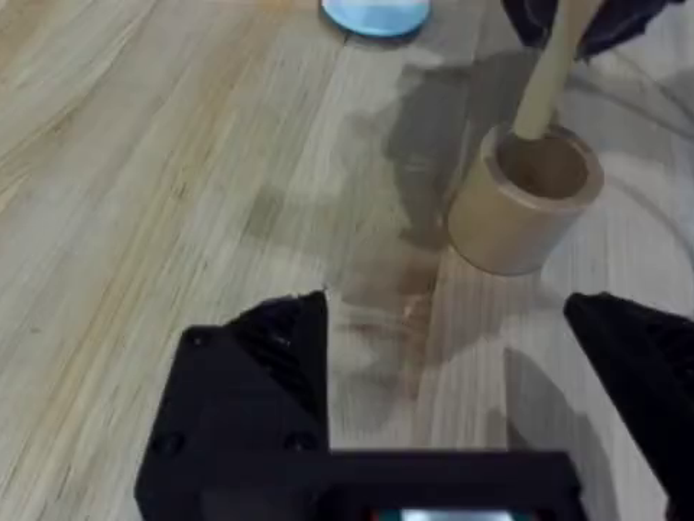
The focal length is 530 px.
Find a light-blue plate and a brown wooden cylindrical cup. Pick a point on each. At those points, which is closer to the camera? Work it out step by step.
Light-blue plate: at (379, 22), depth ≈ 37.5 cm
Brown wooden cylindrical cup: at (508, 201), depth ≈ 24.2 cm
Comparison: 24.2 < 37.5
Answer: brown wooden cylindrical cup
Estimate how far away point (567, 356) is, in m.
0.261
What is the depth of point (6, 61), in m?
0.332
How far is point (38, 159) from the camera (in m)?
0.295
